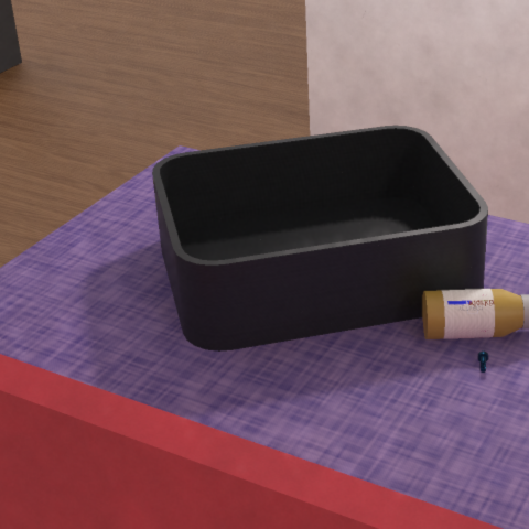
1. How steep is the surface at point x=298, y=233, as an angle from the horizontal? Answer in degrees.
0 degrees
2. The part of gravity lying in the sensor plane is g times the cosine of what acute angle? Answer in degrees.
31 degrees
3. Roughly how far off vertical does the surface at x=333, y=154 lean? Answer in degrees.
0 degrees
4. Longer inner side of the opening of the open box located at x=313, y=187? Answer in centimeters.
27.0 cm
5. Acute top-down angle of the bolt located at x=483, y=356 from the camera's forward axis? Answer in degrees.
12 degrees
